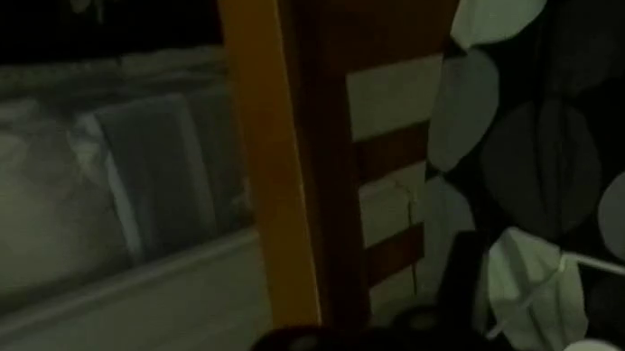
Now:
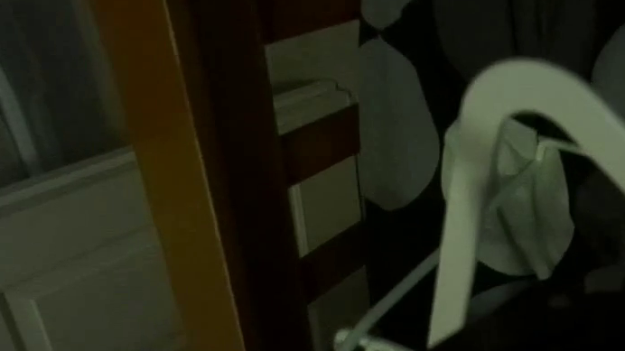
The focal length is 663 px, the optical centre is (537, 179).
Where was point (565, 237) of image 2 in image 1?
[581, 329]
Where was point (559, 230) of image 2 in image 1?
[576, 323]
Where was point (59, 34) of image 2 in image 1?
[165, 144]
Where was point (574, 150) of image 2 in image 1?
[589, 263]
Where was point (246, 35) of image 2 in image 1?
[348, 183]
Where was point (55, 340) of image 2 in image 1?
out of view
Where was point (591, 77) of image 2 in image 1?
[597, 210]
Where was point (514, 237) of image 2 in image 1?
[540, 328]
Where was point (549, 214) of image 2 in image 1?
[569, 313]
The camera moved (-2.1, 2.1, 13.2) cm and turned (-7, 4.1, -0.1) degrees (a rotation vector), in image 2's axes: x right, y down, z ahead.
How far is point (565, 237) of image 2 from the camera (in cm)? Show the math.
Same point in image 1: (581, 329)
Lens distortion: small
With the camera's turn undone = (581, 329) rotated by (7, -4.1, 0.1) degrees = (533, 246)
Parallax in x = 533 - 565 = -32 px
Pixels from centre = 533 - 537 = -4 px
Depth = (focal length * move right - pixels from centre * move ahead) / parallax = (663 * (-2.1) - (-4) * 13.2) / (-32) = (-1392.3 - (-52.8)) / (-32) = -1339.5 / (-32) = 41.9 cm
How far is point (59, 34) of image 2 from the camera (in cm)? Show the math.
Same point in image 1: (165, 144)
Lens distortion: small
With the camera's turn undone = (165, 144) rotated by (7, -4.1, 0.1) degrees = (94, 58)
Parallax in x = 94 - 59 = 35 px
Pixels from centre = 94 - 537 = -443 px
Depth = (focal length * move right - pixels from centre * move ahead) / parallax = (663 * (-2.1) - (-443) * 13.2) / 35 = (-1392.3 - (-5847.6)) / 35 = 4455.3 / 35 = 127.3 cm
